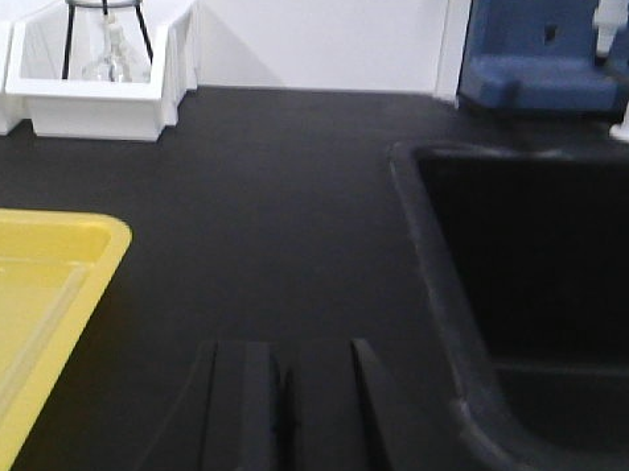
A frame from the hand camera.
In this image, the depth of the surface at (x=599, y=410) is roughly 28 inches.
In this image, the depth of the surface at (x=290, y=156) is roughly 26 inches.
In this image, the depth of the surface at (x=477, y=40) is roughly 31 inches.
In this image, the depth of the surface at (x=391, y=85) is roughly 34 inches.
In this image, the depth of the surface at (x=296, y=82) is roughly 34 inches.
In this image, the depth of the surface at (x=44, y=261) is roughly 18 inches.
